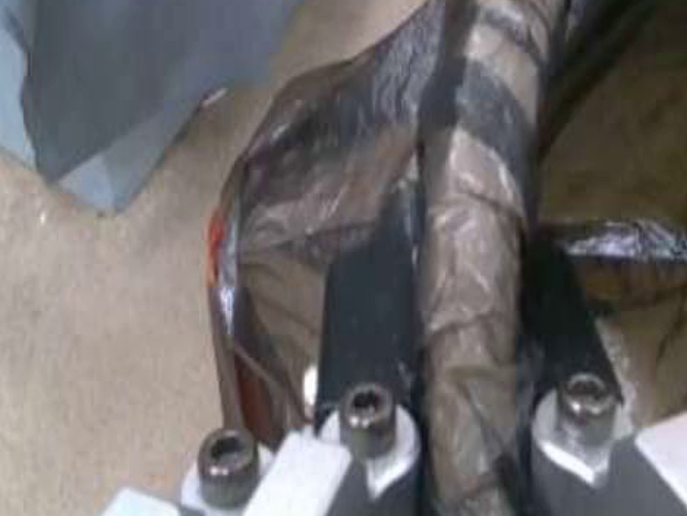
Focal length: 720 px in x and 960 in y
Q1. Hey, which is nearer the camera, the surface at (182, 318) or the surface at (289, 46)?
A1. the surface at (182, 318)

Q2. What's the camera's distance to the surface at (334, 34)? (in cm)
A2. about 64.0 centimetres

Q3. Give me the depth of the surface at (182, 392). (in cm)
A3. about 47.2 centimetres

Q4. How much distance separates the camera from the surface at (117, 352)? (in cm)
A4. about 48.0 centimetres

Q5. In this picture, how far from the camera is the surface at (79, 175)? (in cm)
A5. about 51.5 centimetres

